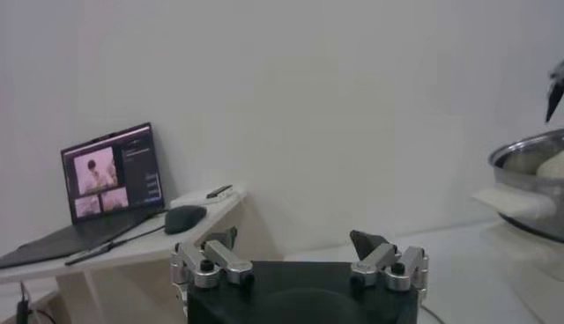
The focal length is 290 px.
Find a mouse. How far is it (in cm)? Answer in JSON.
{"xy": [185, 216], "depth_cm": 57.9}
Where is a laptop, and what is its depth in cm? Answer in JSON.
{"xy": [112, 178], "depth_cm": 88.8}
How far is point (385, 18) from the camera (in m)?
0.663
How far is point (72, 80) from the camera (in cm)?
90.5
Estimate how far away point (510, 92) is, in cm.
62.6
